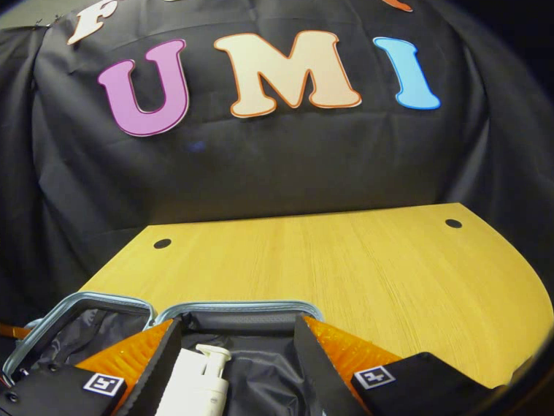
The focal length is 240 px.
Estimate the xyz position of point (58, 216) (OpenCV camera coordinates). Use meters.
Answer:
(-0.863, 0.018, 0.622)

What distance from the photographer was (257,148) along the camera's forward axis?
2.100ft

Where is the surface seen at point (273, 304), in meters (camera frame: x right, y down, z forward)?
(-0.001, 0.148, 0.292)

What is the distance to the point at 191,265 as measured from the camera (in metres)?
0.522

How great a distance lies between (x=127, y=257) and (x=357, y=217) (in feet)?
2.338

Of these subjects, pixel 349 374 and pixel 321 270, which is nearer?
pixel 349 374

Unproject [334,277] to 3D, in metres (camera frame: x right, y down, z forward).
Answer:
(0.122, 0.157, 0.447)

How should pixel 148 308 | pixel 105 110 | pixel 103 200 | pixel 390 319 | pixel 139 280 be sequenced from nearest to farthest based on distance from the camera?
pixel 148 308, pixel 390 319, pixel 139 280, pixel 105 110, pixel 103 200

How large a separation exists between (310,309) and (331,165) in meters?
0.496

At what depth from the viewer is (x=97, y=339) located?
0.228m

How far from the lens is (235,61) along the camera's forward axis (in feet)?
1.734

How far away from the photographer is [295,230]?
0.656m

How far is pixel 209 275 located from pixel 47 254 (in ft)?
2.524

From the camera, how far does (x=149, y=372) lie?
6.6 cm

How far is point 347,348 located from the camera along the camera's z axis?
97 millimetres

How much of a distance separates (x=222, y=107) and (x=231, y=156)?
0.163m

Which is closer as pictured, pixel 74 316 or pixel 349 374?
pixel 349 374

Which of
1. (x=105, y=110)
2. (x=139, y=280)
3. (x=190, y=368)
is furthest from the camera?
(x=105, y=110)

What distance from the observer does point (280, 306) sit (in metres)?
0.290

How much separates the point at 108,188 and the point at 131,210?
128 mm

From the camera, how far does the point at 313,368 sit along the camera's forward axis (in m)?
0.088

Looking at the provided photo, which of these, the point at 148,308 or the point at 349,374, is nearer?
the point at 349,374

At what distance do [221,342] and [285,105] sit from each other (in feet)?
2.082
